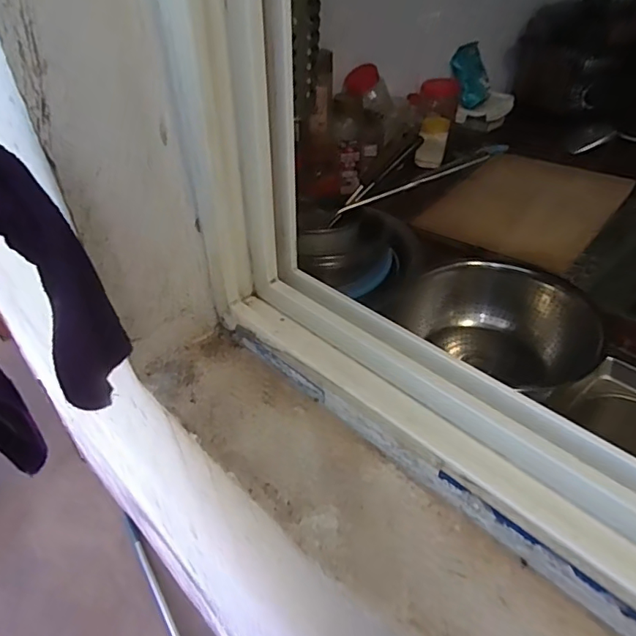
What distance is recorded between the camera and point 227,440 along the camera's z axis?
361 millimetres

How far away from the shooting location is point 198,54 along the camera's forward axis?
0.338 metres

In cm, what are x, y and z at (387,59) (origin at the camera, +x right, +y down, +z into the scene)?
(16.6, -64.7, 141.3)

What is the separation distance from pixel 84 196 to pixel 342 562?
27.9 cm

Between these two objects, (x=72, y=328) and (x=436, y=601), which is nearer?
(x=436, y=601)

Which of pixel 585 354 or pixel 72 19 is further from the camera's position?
pixel 585 354

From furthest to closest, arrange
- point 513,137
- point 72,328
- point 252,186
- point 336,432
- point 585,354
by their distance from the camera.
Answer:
point 513,137, point 585,354, point 252,186, point 336,432, point 72,328

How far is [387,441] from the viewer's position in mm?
341

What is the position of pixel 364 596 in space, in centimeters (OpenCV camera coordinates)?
(2.6, 15.9, 27.2)

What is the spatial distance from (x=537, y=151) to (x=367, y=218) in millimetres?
882

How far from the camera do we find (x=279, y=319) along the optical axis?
0.448 m

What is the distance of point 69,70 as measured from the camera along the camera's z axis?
0.289m

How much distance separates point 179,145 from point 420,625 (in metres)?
0.336

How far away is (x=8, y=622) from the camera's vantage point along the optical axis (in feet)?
3.597

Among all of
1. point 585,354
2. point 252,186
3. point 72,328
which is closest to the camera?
point 72,328

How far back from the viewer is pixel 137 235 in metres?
0.365

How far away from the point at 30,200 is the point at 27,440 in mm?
161

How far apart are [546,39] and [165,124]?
145.3cm

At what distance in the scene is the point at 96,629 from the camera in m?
1.141

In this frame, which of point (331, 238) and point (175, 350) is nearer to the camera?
point (175, 350)

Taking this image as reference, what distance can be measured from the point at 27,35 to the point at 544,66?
1.527 meters

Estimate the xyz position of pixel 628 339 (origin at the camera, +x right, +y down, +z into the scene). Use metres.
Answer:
(0.475, 0.043, 0.838)

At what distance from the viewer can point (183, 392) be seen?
398mm
